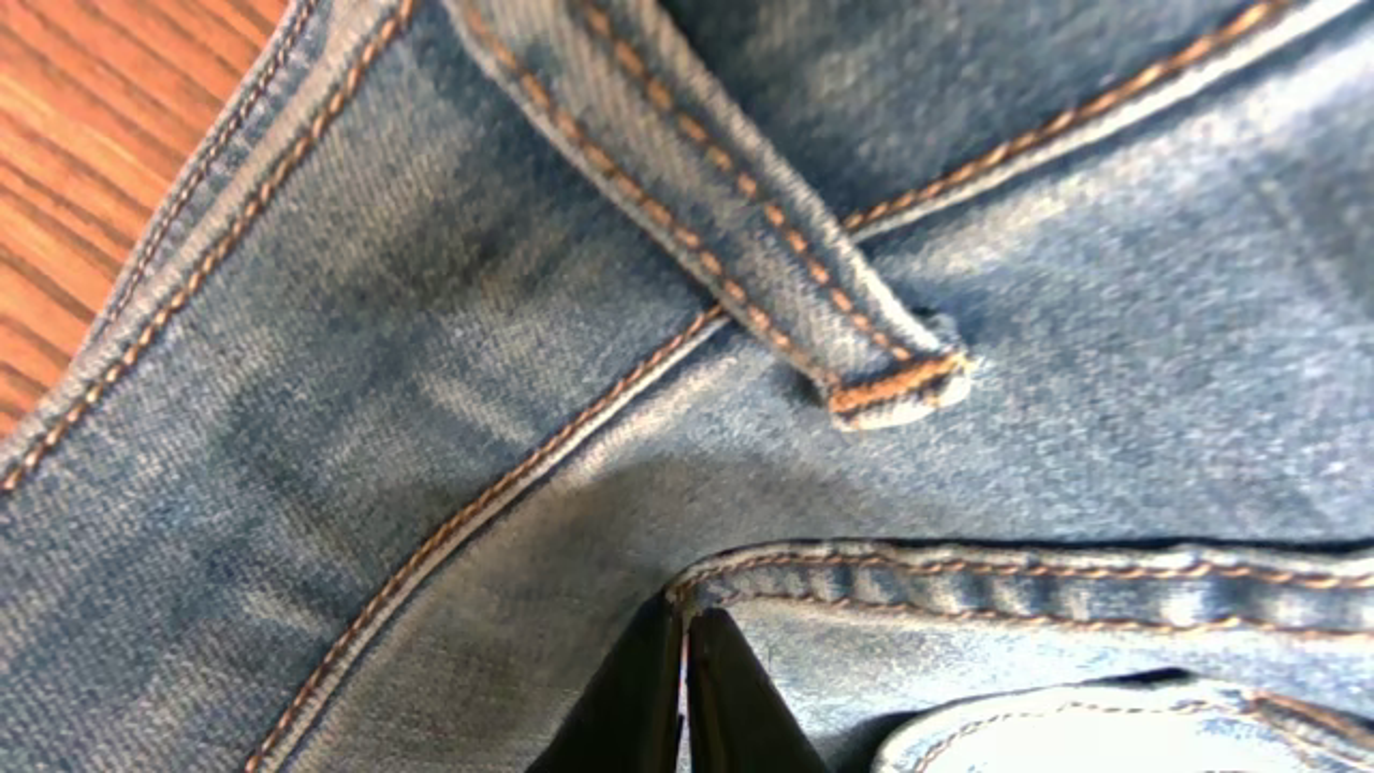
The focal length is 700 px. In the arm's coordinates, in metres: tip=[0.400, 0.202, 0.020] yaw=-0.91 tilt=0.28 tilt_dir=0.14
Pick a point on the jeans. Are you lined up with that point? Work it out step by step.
Jeans: pixel (812, 314)
Going straight down, the gripper lands at: (672, 594)
Offset right in the image: about 0.014 m
Offset up in the image: about 0.045 m
Image right, in the arm's axes = (cos(yaw), sin(yaw)) = (cos(-0.91), sin(-0.91)) = (0.614, -0.790)
Image up, in the arm's axes = (-sin(yaw), cos(yaw)) = (0.790, 0.614)
Move = offset right * image right + offset up * image up = 0.014 * (0.614, -0.790) + 0.045 * (0.790, 0.614) = (0.044, 0.017) m
New position = tip + move = (0.400, 0.202) + (0.044, 0.017) = (0.444, 0.219) m
Length of the move = sqrt(0.044^2 + 0.017^2) = 0.047 m
Lined up (within 0.02 m)? 0.047 >= 0.02, so no
